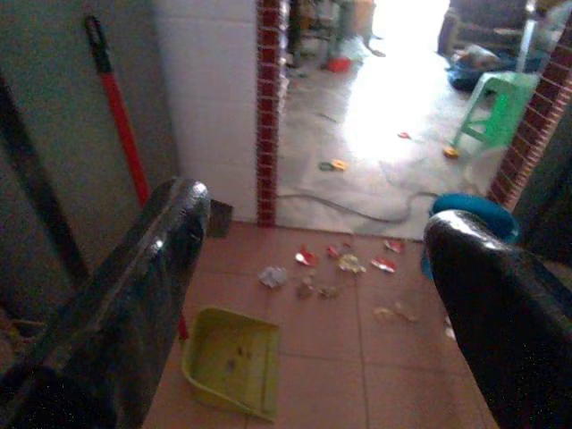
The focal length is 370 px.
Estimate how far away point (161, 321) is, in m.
0.072
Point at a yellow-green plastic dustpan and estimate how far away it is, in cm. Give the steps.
Pixel: (231, 359)
Opposite edges: (183, 347), (279, 375)
Size in the image = √((279 - 183)² + (375 - 347)²) = 100 px
Real size ≈ 24.8 cm
Distance = focal length × real size / size in the image = 370 × 24.8 / 100 = 91.8 cm
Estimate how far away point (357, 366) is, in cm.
94.0
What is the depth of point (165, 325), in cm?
7.5
